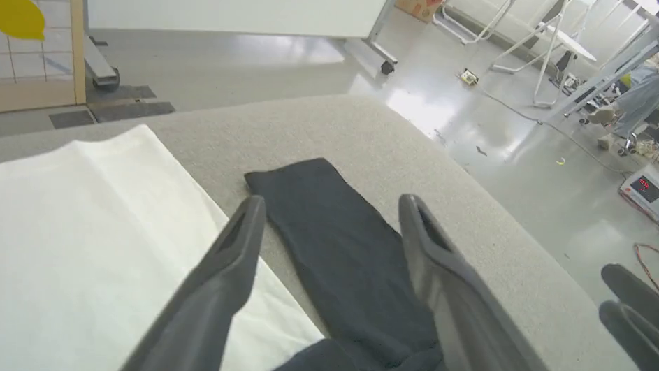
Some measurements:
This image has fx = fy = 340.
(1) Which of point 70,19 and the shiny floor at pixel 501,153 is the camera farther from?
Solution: the shiny floor at pixel 501,153
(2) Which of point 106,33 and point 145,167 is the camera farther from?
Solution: point 106,33
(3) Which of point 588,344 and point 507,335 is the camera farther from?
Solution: point 588,344
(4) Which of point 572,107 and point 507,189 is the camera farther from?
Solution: point 572,107
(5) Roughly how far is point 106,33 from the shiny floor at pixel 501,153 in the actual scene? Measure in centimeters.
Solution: around 152.9 centimeters
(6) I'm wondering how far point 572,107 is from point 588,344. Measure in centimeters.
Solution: around 253.1 centimeters
